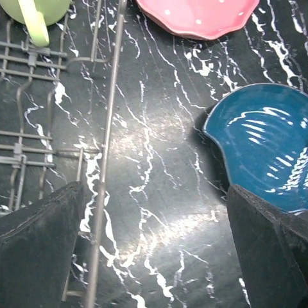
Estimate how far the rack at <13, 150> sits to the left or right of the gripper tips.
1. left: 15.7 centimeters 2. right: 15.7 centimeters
1.
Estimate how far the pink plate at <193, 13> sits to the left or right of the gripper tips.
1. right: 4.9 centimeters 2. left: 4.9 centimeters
1.
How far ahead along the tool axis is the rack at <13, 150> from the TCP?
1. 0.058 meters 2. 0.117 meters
2.
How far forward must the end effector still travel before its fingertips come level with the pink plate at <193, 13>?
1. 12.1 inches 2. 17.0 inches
1.
